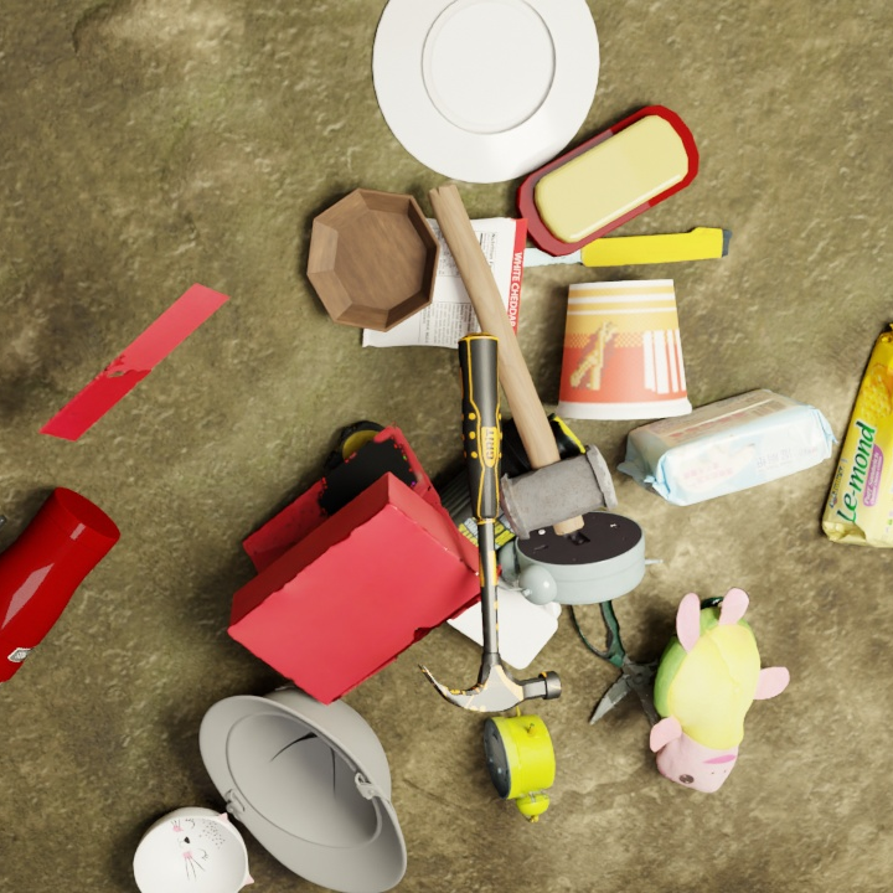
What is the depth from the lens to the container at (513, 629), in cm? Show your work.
Edges: (462, 612), (533, 660)
True span parallel to the image plane: about 8.7 cm
Span in pixels = sqrt((533 - 462)^2 + (660 - 612)^2) = 86 px
Focal length: about 1140 px
Distance from the camera = focal length * true span / span in pixels = 1140 * 8.7 / 86 = 115.3 cm
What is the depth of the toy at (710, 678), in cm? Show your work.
Edges: (744, 590), (678, 784)
True span parallel to the image plane: about 20.9 cm
Span in pixels = sqrt((744 - 678)^2 + (784 - 590)^2) = 205 px
Distance from the camera = focal length * true span / span in pixels = 1140 * 20.9 / 205 = 116.2 cm
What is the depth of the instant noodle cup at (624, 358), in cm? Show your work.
Edges: (622, 280), (622, 420)
True span parallel to the image plane: about 13.1 cm
Span in pixels = 420 - 280 = 140 px
Distance from the camera = focal length * true span / span in pixels = 1140 * 13.1 / 140 = 106.7 cm
